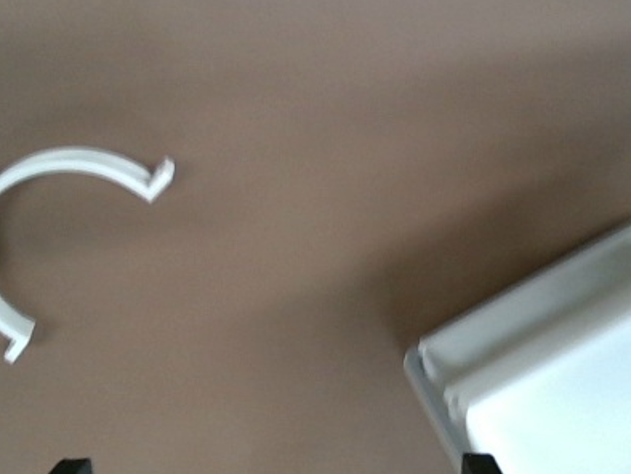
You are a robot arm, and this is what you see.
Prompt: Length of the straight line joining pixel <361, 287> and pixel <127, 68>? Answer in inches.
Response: Roughly 10.1 inches.

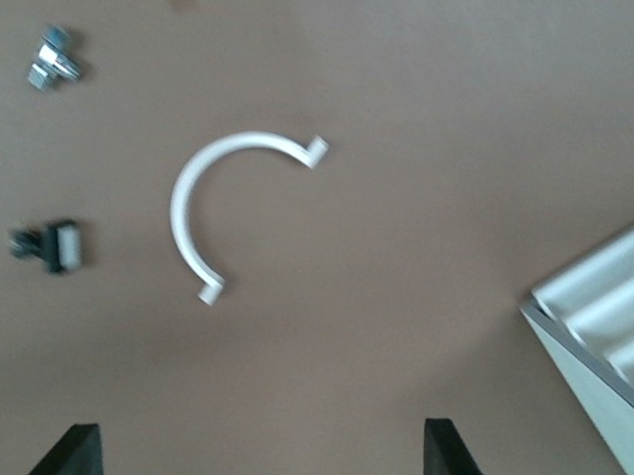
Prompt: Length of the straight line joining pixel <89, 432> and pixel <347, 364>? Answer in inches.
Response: Roughly 18.1 inches.

